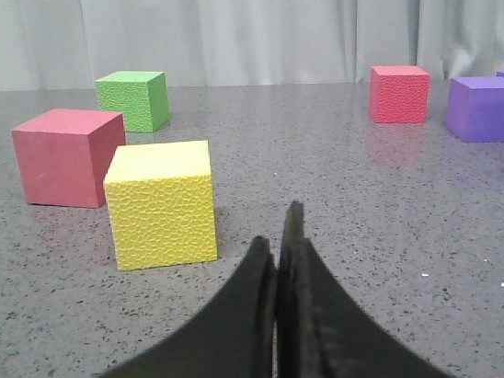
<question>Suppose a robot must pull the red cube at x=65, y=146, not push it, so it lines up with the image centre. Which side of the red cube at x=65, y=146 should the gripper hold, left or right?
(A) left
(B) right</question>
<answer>B</answer>
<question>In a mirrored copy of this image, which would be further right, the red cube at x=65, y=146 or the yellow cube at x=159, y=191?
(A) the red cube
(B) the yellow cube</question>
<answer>A</answer>
